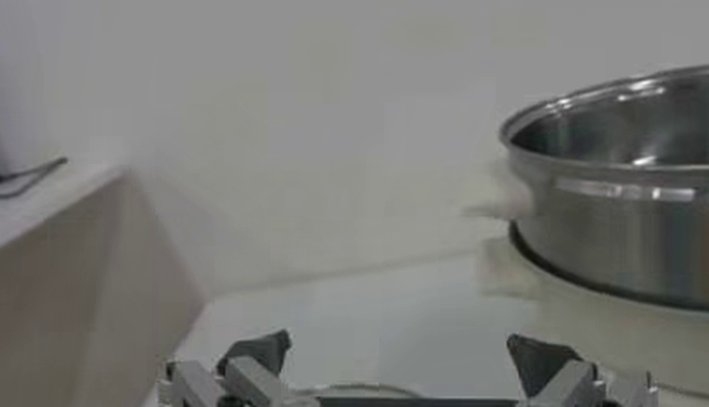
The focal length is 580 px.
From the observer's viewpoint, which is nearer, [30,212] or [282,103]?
[30,212]

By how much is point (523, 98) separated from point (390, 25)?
0.181m

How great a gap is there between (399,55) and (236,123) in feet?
0.718

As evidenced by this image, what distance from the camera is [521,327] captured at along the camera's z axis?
0.557 m

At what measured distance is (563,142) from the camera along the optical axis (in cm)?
47.0

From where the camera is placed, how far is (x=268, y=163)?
0.738 m

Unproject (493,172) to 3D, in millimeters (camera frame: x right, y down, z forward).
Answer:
(96, -22, 392)

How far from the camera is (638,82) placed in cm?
47.5

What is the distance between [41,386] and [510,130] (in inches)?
31.44

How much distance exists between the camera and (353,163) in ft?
2.384

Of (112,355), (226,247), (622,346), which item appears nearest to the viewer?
(622,346)

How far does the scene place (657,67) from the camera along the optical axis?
65.3 cm

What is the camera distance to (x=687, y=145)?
0.464 m

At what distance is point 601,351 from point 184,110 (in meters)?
0.573

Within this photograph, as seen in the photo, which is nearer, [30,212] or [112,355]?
[30,212]

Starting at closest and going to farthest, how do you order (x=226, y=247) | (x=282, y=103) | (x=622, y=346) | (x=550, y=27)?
(x=622, y=346) < (x=550, y=27) < (x=282, y=103) < (x=226, y=247)

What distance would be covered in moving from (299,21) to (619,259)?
0.502 meters

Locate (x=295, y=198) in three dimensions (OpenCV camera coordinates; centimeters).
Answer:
(-7.4, -0.7, 74.7)

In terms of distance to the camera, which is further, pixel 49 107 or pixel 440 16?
pixel 49 107

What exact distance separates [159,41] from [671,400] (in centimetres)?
65.1

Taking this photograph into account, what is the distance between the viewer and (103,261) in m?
0.799

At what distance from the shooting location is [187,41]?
704 millimetres

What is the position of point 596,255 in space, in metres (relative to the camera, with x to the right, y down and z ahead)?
(0.133, 0.029, 0.308)
